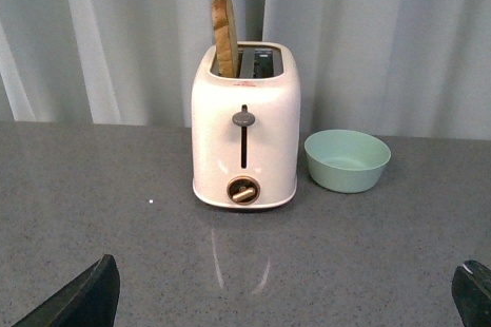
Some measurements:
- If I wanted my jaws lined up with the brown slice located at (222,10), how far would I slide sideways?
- 3 cm to the left.
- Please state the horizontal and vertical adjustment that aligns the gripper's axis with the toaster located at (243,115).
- 1 cm to the left, 9 cm down.
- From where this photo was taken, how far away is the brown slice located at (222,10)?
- 48 cm.
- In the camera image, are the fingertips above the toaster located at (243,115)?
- No.
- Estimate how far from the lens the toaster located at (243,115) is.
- 44 cm.
